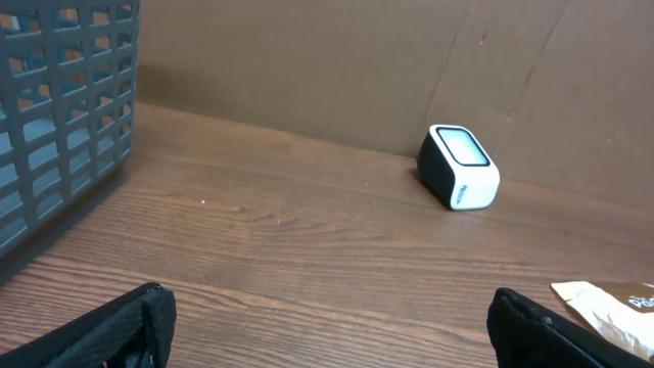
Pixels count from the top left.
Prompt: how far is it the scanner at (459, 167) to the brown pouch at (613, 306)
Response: Close to 231 millimeters.

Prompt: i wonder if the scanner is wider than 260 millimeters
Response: no

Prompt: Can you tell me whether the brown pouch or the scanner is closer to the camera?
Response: Closer: the brown pouch

